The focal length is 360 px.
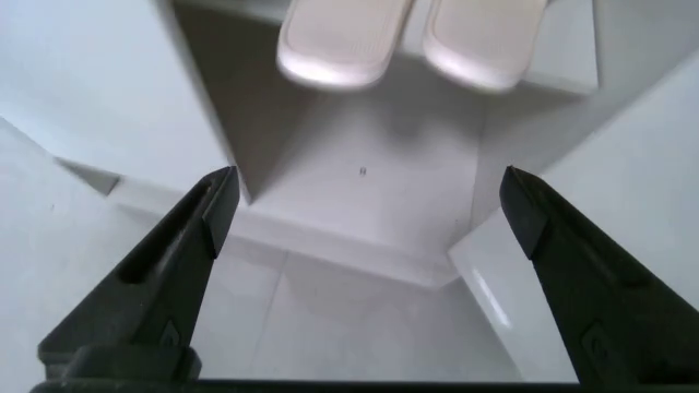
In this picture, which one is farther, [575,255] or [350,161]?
[350,161]

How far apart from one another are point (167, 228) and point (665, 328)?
0.351 ft

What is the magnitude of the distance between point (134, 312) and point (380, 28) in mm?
151

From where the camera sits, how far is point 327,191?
13.37 inches

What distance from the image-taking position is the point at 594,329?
0.078 m

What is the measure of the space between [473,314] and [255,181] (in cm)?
29.6

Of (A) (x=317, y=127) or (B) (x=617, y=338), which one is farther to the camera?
(A) (x=317, y=127)

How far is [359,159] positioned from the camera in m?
0.349

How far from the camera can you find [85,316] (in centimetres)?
6.5

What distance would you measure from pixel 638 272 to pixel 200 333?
0.419 metres

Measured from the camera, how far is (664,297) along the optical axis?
0.233 ft

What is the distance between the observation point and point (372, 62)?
0.525 ft

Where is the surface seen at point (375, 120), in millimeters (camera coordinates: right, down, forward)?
(28, -76, 363)

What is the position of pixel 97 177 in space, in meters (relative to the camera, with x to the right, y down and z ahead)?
(-0.294, -0.021, 0.417)

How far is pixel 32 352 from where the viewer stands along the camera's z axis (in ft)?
1.250

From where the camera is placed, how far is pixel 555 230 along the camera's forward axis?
0.093 m

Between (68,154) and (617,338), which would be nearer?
(617,338)
